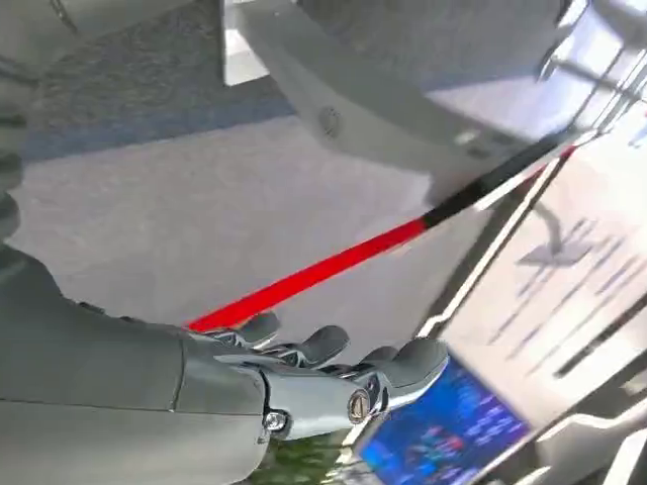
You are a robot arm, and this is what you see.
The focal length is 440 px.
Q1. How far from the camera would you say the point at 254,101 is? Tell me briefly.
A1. 5.3 ft.

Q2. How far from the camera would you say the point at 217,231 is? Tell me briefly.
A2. 6.4 ft.

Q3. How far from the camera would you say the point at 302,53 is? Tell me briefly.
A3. 4.0 ft.

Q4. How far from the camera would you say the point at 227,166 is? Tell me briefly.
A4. 5.7 ft.

